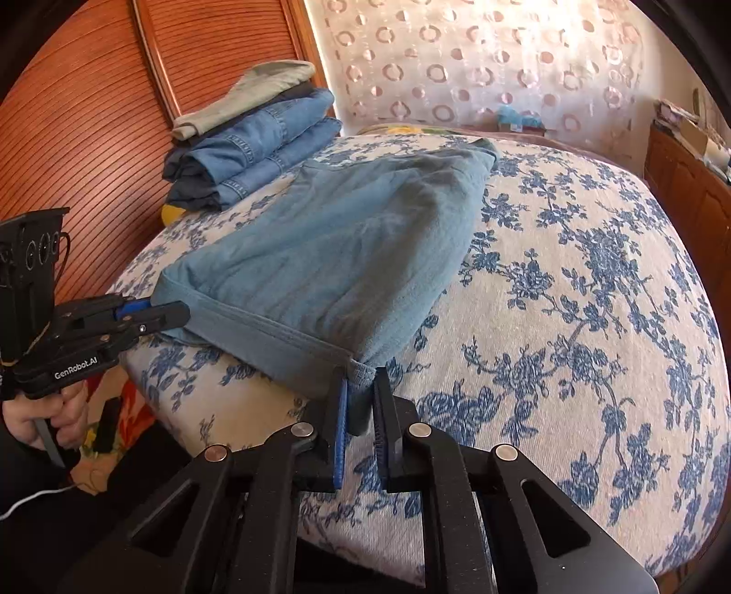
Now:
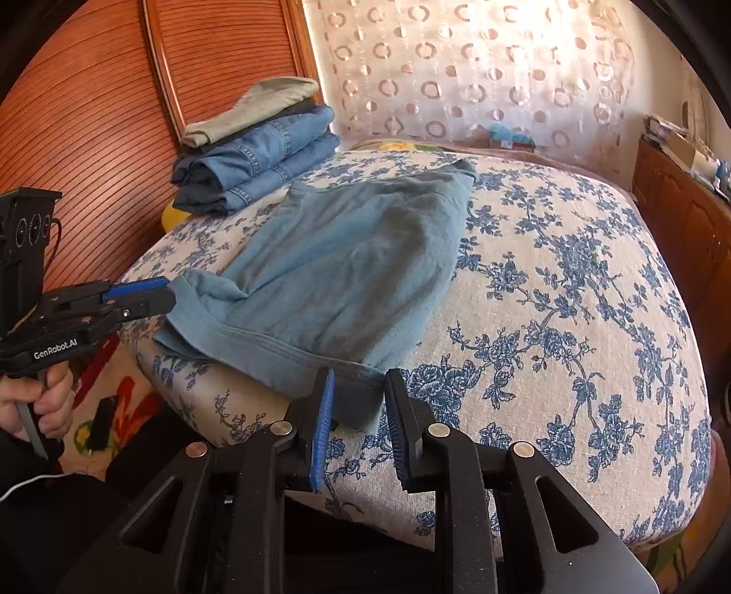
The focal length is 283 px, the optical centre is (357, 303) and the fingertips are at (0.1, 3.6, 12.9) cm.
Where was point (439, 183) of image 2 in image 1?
[457, 159]
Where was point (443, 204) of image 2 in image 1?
[461, 180]
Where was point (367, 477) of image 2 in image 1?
[362, 525]
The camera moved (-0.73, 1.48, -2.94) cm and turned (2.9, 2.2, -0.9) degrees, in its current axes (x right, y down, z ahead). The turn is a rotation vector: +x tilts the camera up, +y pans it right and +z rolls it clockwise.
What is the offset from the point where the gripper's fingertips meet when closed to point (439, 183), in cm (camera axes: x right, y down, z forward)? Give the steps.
Same point in image 1: (457, 159)
Lens distortion: too large to triangulate
Depth ≈ 25.5 cm
Right of the camera ≈ 8.2 cm
Down from the camera ≈ -11.9 cm
From the fingertips = (right, down, depth) - fingertips = (8.2, -11.9, 25.5) - (0.1, 3.6, 12.9) = (8.1, -15.5, 12.6) cm
Would the fingertips close on that exact spot? no
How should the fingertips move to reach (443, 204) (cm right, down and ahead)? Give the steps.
Same point in image 1: (461, 180)
Lens distortion: too large to triangulate
Depth ≈ 22.9 cm
Right of the camera ≈ 7.6 cm
Down from the camera ≈ -8.7 cm
From the fingertips = (right, down, depth) - fingertips = (7.6, -8.7, 22.9) - (0.1, 3.6, 12.9) = (7.5, -12.3, 10.0) cm
Would the fingertips close on that exact spot? no
